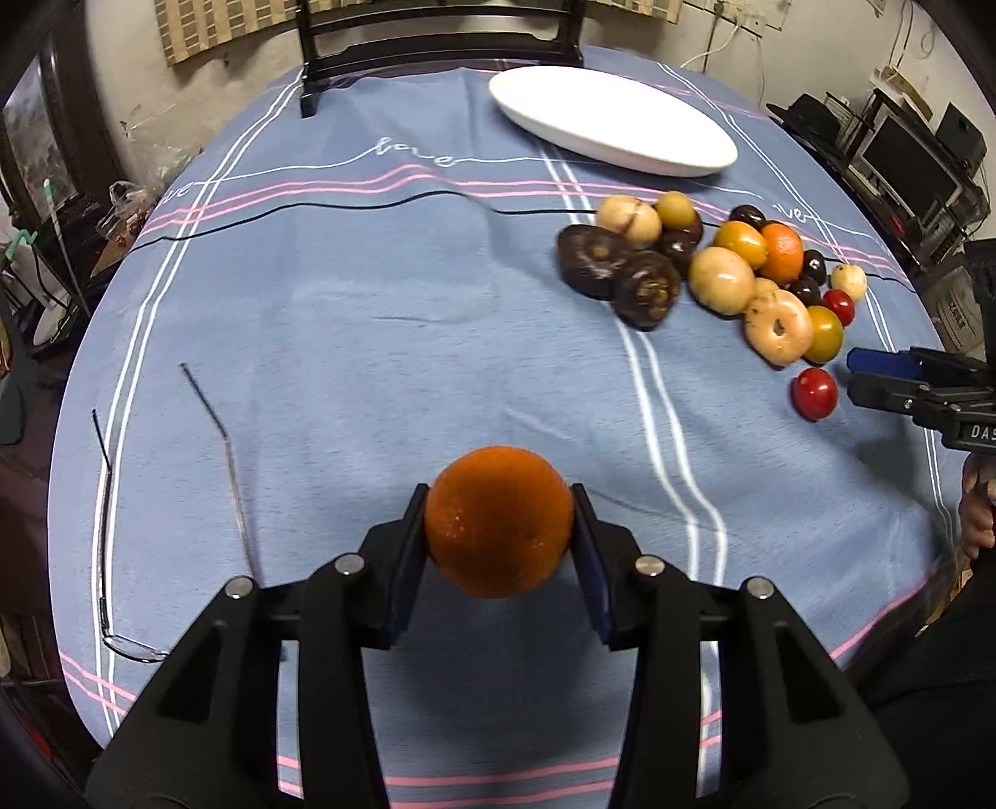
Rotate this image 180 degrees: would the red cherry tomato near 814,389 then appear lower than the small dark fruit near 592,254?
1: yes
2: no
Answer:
2
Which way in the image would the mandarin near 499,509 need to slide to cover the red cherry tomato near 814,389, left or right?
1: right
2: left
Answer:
1
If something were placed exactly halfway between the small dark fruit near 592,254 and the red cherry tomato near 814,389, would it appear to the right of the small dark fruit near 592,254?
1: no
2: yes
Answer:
2
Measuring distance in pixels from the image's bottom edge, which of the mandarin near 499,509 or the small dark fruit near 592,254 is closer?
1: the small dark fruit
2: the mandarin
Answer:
2
